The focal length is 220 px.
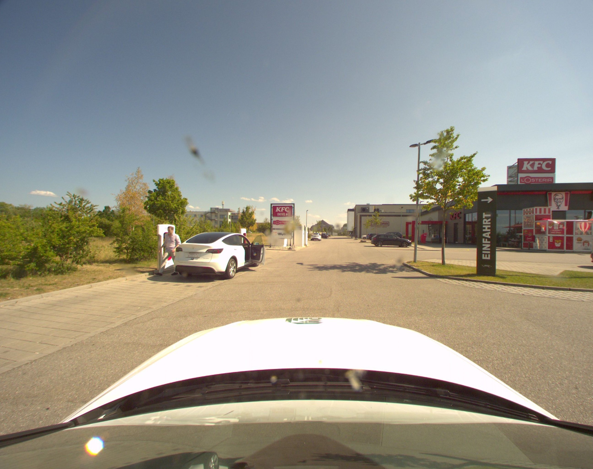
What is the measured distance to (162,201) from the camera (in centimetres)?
1575

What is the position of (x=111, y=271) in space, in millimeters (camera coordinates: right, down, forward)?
(-6700, 1350, 7837)

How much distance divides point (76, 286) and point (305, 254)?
12.4 m

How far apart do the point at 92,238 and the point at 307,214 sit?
126 feet

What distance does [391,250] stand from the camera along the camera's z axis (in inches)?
751

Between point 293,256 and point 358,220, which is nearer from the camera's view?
point 293,256

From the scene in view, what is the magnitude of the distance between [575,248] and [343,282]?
23.5 m

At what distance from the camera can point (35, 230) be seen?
23.6 feet

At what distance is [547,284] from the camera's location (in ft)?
21.3

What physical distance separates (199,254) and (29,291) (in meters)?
3.74

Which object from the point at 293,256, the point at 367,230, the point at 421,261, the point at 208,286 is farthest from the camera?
the point at 367,230

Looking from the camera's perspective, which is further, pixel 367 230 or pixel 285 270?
pixel 367 230

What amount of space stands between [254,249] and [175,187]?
39.5 feet

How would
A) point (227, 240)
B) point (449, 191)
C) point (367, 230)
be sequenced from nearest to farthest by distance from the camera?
point (227, 240) → point (449, 191) → point (367, 230)

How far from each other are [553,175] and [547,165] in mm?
2790

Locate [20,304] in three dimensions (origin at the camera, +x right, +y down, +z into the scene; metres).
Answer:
(-5.82, 1.47, 4.61)

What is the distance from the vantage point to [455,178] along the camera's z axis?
915 centimetres

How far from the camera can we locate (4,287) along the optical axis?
5336 mm

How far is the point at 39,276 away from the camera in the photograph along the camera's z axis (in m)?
6.67

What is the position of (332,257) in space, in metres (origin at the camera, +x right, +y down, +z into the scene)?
(2.07, 1.53, 14.19)

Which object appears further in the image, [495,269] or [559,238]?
[559,238]

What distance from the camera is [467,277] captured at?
23.5 feet

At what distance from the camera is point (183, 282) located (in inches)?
275
